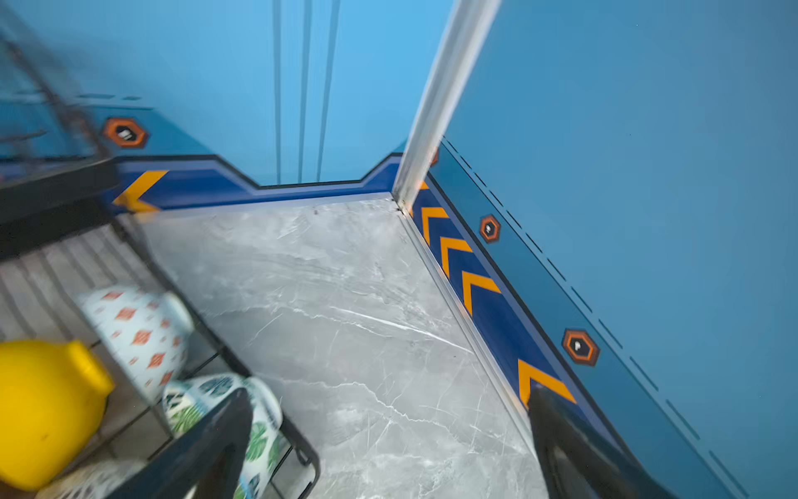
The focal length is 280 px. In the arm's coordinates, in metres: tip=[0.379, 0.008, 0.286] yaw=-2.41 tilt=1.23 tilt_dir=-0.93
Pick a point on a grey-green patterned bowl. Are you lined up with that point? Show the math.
Grey-green patterned bowl: at (192, 396)
Where the gripper would land if lowered straight down: (325, 483)
Offset right in the image: about -0.113 m
Offset up in the image: about 0.036 m
Image right, in the arm's axes = (cos(yaw), sin(yaw)) = (cos(-2.41), sin(-2.41)) = (-0.744, -0.668)
Image up, in the arm's axes = (-sin(yaw), cos(yaw)) = (0.668, -0.744)
Move = offset right * image right + offset up * image up = -0.113 * (-0.744, -0.668) + 0.036 * (0.668, -0.744) = (0.108, 0.049) m
Goal = tip + move = (0.379, 0.008) + (0.108, 0.049) = (0.487, 0.057) m
Distance to move = sqrt(0.108^2 + 0.049^2) = 0.119 m
Lined up (within 0.02 m)? 0.119 >= 0.02, so no
